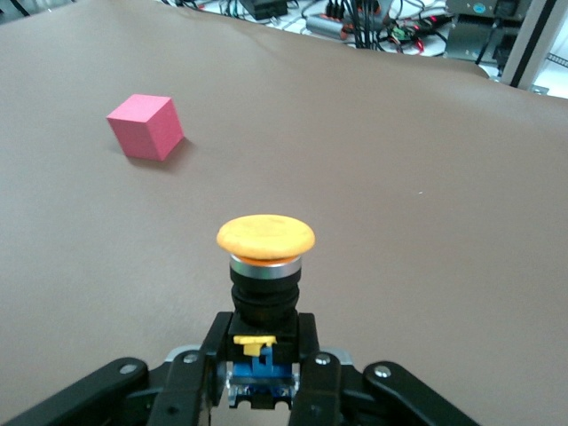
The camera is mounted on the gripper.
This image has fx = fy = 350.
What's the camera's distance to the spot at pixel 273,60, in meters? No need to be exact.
0.63
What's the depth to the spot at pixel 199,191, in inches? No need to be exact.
16
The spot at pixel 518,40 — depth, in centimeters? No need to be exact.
45
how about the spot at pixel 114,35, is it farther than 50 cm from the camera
Yes
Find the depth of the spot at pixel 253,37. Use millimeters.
711
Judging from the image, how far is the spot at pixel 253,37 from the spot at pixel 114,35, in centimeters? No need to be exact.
34
